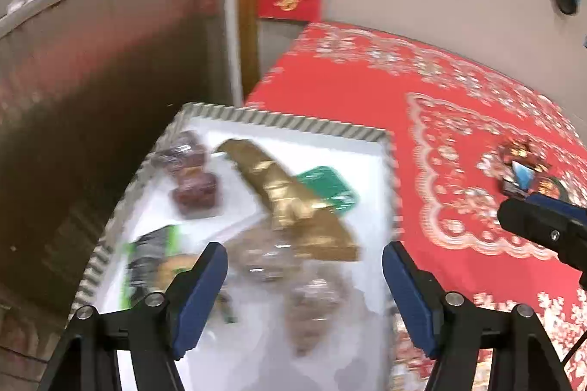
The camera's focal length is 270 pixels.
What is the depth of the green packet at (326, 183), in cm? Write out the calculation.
Actual size ~ 5.3 cm
Opposite edges: (310, 169), (354, 207)
Apparent size = sqrt((354 - 310)**2 + (207 - 169)**2) = 58 px
Distance from the camera = focal length * actual size / apparent size = 270 * 5.3 / 58 = 24.7 cm
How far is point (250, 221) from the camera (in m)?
0.224
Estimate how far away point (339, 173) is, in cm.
26.7
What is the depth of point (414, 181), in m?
0.274
